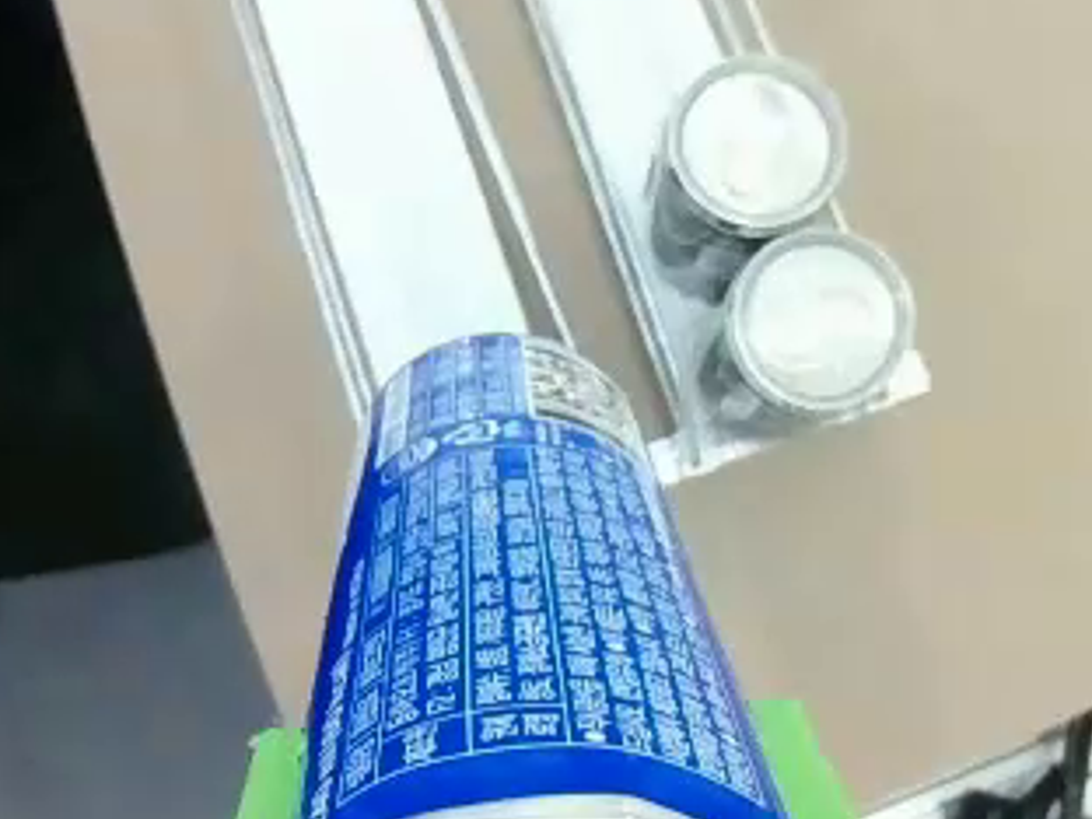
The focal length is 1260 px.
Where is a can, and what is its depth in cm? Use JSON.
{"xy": [750, 155], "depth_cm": 36.7}
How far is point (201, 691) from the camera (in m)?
1.417
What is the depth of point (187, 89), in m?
0.531
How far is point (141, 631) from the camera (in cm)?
142.8
